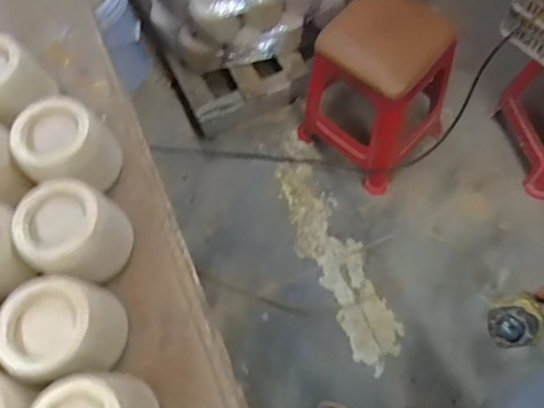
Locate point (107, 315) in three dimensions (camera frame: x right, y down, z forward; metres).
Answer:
(-0.230, 0.158, 0.709)

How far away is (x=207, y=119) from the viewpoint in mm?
1513

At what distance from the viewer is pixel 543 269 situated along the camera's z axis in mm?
1308

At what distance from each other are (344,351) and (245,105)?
79.5 cm

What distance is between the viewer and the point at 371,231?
1.421 meters

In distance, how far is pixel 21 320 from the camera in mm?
651

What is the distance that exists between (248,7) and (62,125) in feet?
2.595

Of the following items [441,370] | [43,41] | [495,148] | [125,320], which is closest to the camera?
[125,320]

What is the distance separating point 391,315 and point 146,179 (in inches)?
31.81

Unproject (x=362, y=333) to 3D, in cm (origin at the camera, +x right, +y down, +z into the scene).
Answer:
(25.0, 35.6, 130.9)

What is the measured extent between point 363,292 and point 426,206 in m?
0.330

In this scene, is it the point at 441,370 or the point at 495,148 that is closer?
the point at 441,370

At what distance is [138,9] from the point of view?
5.063ft

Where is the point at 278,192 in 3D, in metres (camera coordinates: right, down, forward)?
(0.023, -0.036, 1.473)

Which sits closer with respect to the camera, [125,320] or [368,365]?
[125,320]

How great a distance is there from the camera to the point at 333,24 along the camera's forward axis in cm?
113.4

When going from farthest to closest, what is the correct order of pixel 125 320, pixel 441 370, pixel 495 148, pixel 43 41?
pixel 495 148, pixel 441 370, pixel 43 41, pixel 125 320

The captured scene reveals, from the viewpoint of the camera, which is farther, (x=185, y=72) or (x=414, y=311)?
(x=185, y=72)

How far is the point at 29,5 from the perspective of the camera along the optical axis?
3.202ft

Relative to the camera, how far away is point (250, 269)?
138.2cm

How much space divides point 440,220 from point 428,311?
27.7cm

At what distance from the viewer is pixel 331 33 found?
114.3 cm

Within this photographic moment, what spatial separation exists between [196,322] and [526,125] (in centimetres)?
108.8
